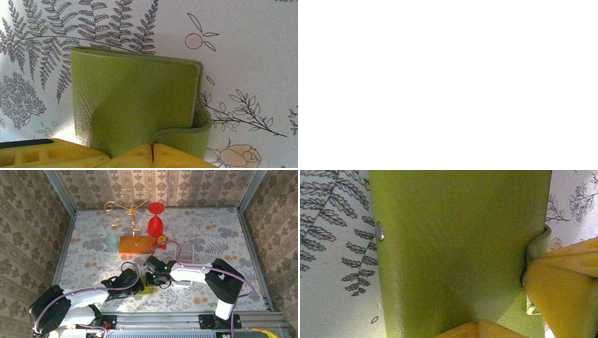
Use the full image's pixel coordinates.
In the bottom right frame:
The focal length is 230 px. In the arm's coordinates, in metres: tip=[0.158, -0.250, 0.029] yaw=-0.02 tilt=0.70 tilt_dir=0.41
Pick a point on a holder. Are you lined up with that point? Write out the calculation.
Holder: pixel (461, 236)
Going straight down, the gripper lands at: (457, 318)
Gap right in the image ≈ -0.008 m
Gap up in the image ≈ 0.041 m
Image right, in the arm's axes = (cos(yaw), sin(yaw)) = (cos(-0.02), sin(-0.02)) = (1.000, -0.020)
Image up, in the arm's axes = (-sin(yaw), cos(yaw)) = (0.020, 1.000)
Move = gap right × image right + gap up × image up = -0.008 × (1.000, -0.020) + 0.041 × (0.020, 1.000) = (-0.007, 0.041) m
Goal = tip + move = (0.158, -0.250) + (-0.007, 0.041) = (0.151, -0.209) m
Length of the move = √((-0.007)² + 0.041²) = 0.042 m
Lined up (within 0.02 m)? 0.042 ≥ 0.02, so no
